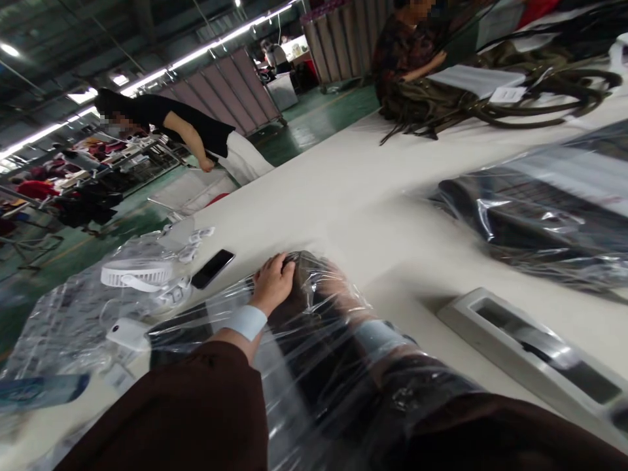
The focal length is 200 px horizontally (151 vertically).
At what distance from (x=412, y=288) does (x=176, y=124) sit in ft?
4.45

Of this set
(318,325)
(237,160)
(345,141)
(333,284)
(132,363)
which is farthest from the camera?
(237,160)

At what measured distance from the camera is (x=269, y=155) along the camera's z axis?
3.83m

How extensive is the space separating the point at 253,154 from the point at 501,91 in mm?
1078

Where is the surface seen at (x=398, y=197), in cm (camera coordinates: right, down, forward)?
(23.0, -14.3, 58.8)

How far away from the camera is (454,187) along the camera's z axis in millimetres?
467

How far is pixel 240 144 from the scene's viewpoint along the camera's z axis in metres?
1.12

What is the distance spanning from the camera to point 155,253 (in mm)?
794

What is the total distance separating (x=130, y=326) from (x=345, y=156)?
3.404 ft

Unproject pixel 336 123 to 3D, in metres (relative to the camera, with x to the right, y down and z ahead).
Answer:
(0.409, -2.747, 3.665)

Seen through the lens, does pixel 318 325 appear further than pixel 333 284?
No

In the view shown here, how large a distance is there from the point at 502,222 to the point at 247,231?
64.6 centimetres

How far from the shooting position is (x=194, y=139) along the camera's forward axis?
999 millimetres

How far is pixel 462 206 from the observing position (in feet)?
1.45

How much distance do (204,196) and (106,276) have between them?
1296 millimetres

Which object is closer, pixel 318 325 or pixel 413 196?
pixel 318 325

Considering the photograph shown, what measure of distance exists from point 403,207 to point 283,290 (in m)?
0.42

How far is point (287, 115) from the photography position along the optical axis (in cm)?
364.6

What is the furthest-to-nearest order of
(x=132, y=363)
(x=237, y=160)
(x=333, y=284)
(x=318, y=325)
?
(x=237, y=160) > (x=132, y=363) > (x=333, y=284) > (x=318, y=325)

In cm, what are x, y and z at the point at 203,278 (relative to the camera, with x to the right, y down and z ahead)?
(-35.5, 18.5, 62.4)

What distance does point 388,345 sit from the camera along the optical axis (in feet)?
0.93

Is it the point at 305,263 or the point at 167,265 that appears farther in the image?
the point at 167,265

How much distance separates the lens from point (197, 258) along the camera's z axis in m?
0.69
